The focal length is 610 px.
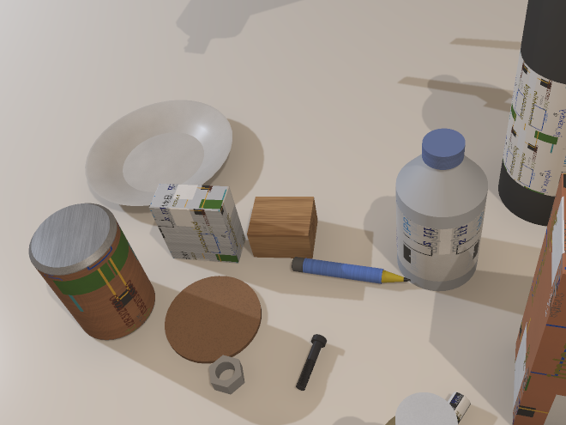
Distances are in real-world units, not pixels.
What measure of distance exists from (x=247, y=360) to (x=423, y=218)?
0.614 ft

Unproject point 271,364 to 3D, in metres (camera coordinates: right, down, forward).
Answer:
(-0.010, 0.126, 0.507)

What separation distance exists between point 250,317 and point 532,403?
0.234m

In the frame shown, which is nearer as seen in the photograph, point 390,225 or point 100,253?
point 100,253

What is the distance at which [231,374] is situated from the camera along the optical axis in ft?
1.661

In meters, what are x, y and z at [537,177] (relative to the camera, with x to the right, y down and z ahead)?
(0.213, -0.029, 0.521)

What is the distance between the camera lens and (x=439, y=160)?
17.36 inches

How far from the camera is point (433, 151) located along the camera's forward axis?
44.2 centimetres

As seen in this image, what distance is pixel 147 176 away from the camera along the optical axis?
0.677 m

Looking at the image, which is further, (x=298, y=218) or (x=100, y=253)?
(x=298, y=218)

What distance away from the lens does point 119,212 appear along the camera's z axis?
25.67 inches

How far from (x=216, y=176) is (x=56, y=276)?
23.9 cm

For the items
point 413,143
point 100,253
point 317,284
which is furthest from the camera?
point 413,143

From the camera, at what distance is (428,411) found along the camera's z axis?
1.004 ft

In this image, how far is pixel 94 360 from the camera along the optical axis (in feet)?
1.756

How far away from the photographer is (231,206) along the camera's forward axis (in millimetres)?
551

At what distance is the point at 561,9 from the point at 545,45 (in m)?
0.031

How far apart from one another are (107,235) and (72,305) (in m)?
0.072

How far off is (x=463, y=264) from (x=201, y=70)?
17.77 inches

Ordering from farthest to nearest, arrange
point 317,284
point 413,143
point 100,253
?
point 413,143 > point 317,284 > point 100,253

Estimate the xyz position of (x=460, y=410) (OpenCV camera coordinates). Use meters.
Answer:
(0.128, 0.144, 0.446)

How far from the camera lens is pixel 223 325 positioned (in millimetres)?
534
